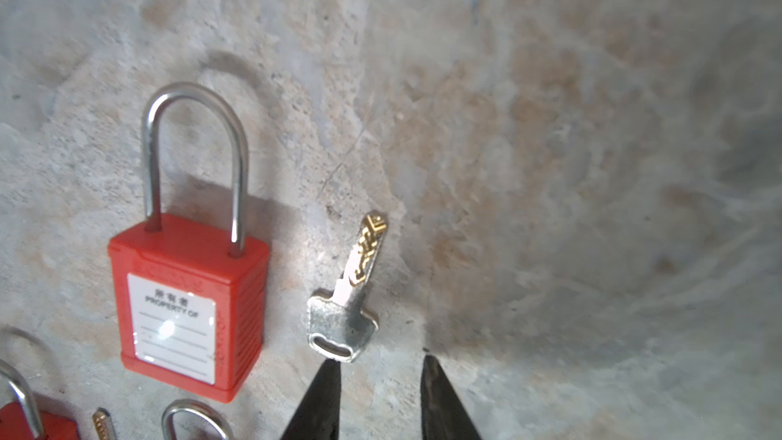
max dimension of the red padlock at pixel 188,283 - 8.7 cm.
